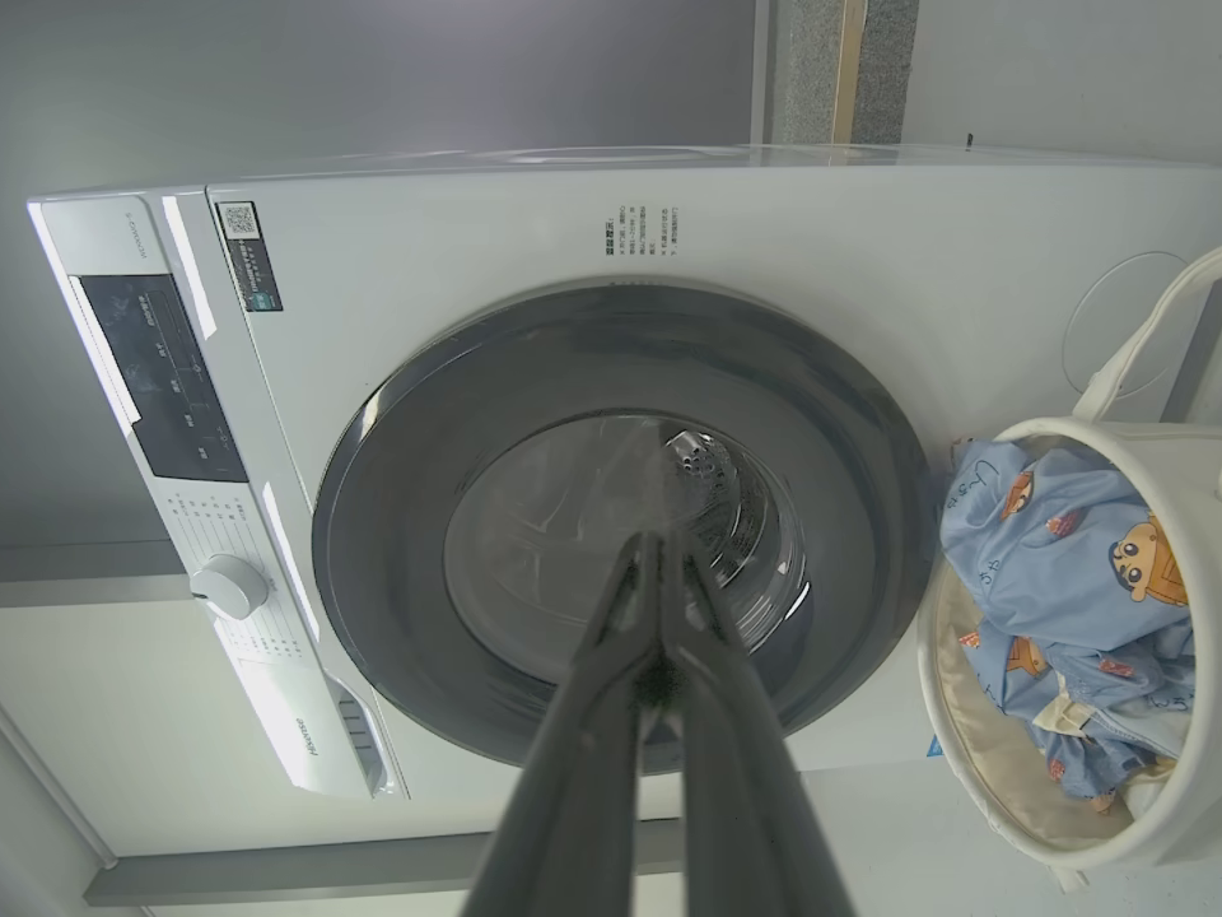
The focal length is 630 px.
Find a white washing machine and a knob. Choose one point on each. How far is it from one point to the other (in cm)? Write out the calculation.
White washing machine: at (461, 361), depth ≈ 37.1 cm
Knob: at (229, 583), depth ≈ 48.2 cm
Difference across the image ≈ 26.6 cm
Depth difference = 48.2 - 37.1 = 11.1 cm
Total distance = √(difference across the image² + depth difference²) = √(26.6² + 11.1²) = 28.8 cm
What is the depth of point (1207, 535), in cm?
29.6
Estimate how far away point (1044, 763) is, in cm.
47.1
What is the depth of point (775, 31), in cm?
112.1
